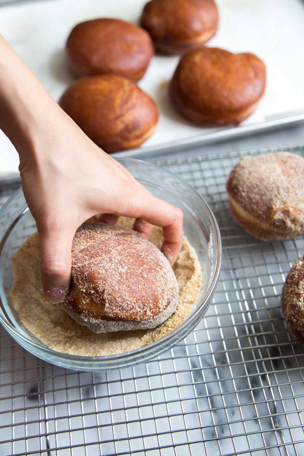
[request] Depth of the doughnut at (118,281) from the viewer?
[reply] 35.9 centimetres
[request] Range to the surface at (195,341)?
[reply] 43.5 centimetres
[request] How far does the doughnut at (118,281) sit from the surface at (195,341)?
[reply] 11.0 centimetres
[request] Give me the range from the camera to the surface at (243,310).
[reply] 44.9 centimetres
[request] Find the real distance, not the image one, between the surface at (243,310) and the surface at (264,176).
[reply] 11.6 centimetres
[request] Compute the depth of the surface at (283,245) in camera coordinates.
[reply] 49.2 centimetres
[request] How far does the camera sit from the surface at (264,176)?
[reply] 47.1 centimetres
